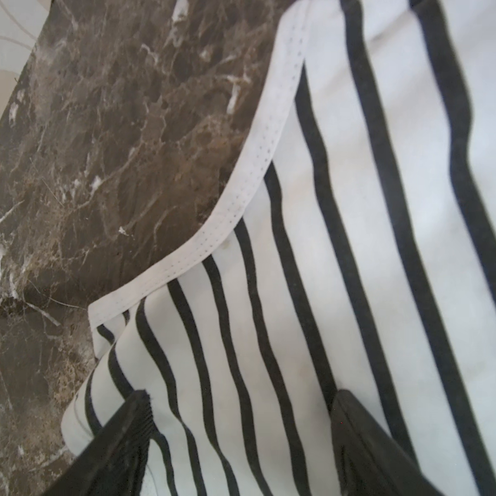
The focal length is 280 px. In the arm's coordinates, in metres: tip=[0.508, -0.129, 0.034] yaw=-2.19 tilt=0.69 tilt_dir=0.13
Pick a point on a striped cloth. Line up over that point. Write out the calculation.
Striped cloth: at (411, 261)
Spot straight below the gripper: (261, 385)
Gap right in the picture ≈ 0.051 m
Gap up in the picture ≈ 0.046 m
Picture right, in the arm's axes = (cos(yaw), sin(yaw)) = (cos(-2.19), sin(-2.19)) = (-0.580, -0.814)
Picture up, in the arm's axes = (-sin(yaw), cos(yaw)) = (0.814, -0.580)
Move = gap right × picture right + gap up × picture up = 0.051 × (-0.580, -0.814) + 0.046 × (0.814, -0.580) = (0.008, -0.068) m
Goal = tip + move = (0.508, -0.129) + (0.008, -0.068) = (0.516, -0.197) m
Distance to move = √(0.008² + (-0.068)²) = 0.068 m
Lined up already (within 0.02 m)? 0.068 ≥ 0.02, so no
